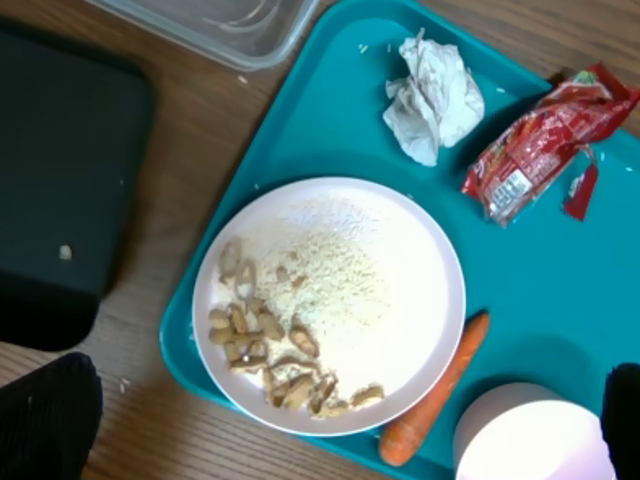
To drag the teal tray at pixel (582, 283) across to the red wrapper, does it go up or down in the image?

up

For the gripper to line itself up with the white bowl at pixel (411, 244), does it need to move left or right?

right

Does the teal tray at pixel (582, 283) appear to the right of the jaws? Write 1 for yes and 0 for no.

1

